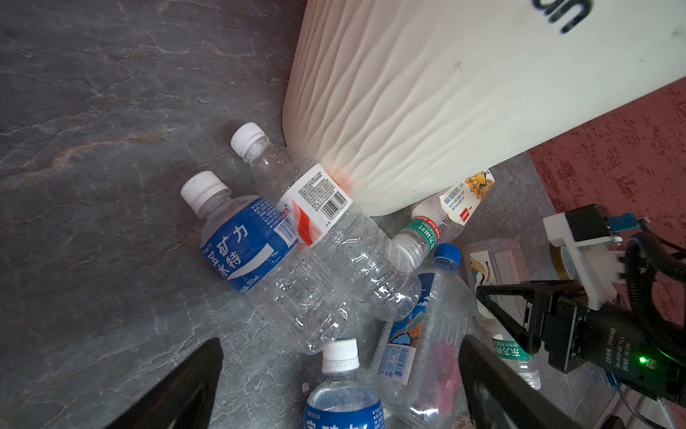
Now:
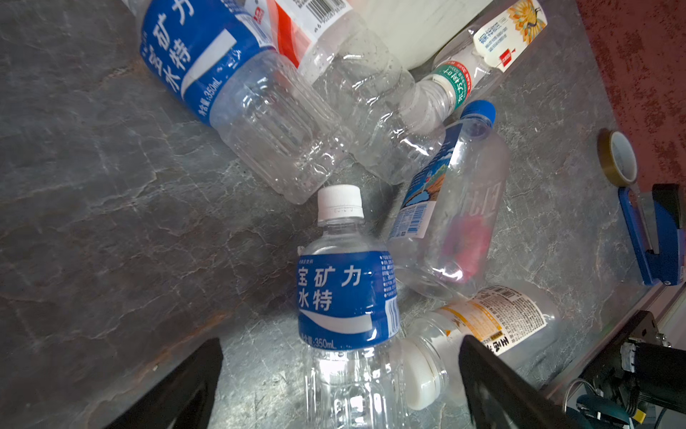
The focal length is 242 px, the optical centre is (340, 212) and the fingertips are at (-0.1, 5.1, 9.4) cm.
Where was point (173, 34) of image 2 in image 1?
[231, 248]
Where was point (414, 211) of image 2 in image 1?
[399, 353]
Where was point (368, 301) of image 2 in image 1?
out of view
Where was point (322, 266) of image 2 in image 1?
[327, 424]
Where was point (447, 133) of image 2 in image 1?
[423, 281]
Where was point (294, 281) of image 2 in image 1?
[300, 420]
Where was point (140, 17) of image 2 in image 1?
[208, 234]
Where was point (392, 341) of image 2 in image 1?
out of view
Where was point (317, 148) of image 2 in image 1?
[326, 320]
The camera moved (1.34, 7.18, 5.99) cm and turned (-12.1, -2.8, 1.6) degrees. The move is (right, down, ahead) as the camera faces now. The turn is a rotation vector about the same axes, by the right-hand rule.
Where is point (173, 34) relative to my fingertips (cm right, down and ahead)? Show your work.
Match in image 1: (231, 248)
Lens distortion: small, but non-square pixels can throw off triangulation
Depth ≈ 12.0 cm
Right of the camera ≈ -8.3 cm
Down from the camera ≈ -8.3 cm
Offset = (right, down, depth) - fingertips = (-8.3, -8.3, 12.0) - (-0.1, 5.1, 9.4) = (-8.2, -13.4, 2.6) cm
Is that point where the fingertips would close? no
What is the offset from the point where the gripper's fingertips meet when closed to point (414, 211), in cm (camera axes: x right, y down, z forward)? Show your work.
Match in image 1: (399, 353)
Lens distortion: small, but non-square pixels can throw off triangulation
Depth ≈ 18.3 cm
Right of the camera = (x - centre x) × depth / focal length = (414 - 340) × 18.3 / 242 = 5.6 cm
Down from the camera = (y - centre y) × depth / focal length = (211 - 212) × 18.3 / 242 = -0.1 cm
Offset = (right, down, depth) - fingertips = (5.6, -0.1, 18.3) - (-0.1, 5.1, 9.4) = (5.7, -5.2, 8.9) cm
Is that point where the fingertips would close? no
